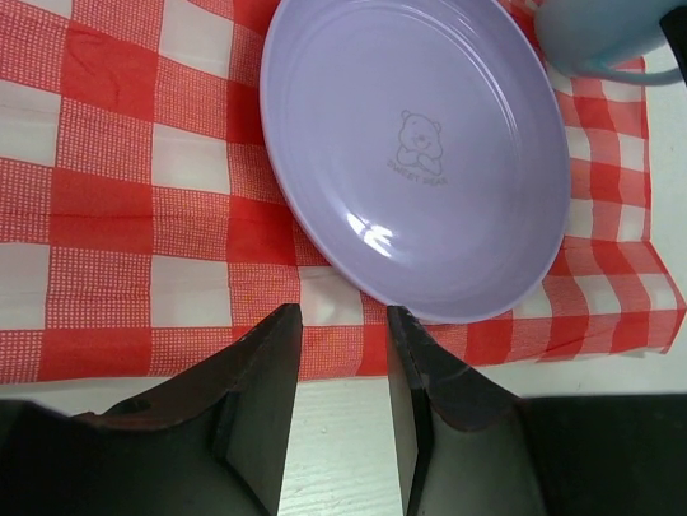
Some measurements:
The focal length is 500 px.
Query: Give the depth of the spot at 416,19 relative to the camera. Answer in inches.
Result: 11.0 inches.
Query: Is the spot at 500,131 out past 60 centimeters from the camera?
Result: No.
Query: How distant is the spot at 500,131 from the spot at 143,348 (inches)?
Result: 9.4 inches.
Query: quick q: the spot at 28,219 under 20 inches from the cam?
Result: Yes.
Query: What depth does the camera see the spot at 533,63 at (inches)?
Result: 11.7 inches.
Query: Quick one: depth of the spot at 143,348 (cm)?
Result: 17.6 centimeters.
